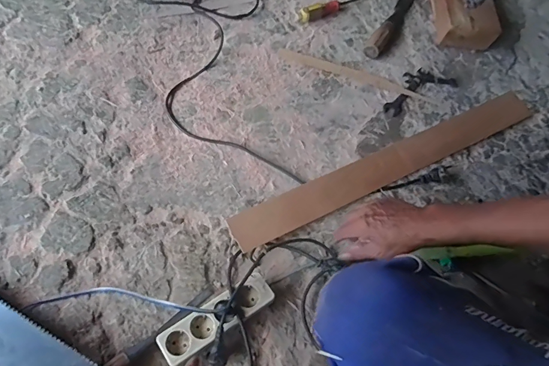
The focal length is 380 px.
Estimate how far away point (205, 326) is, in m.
0.60
